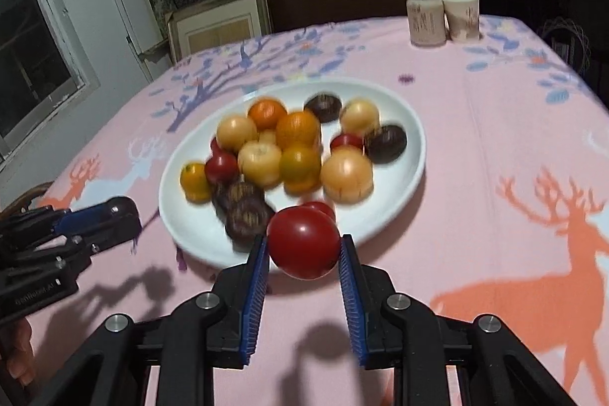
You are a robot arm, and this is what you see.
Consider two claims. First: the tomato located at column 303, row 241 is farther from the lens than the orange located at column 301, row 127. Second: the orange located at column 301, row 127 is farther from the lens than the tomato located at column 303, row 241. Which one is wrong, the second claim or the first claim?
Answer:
the first claim
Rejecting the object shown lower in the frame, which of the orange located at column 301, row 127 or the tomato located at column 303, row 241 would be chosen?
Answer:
the orange
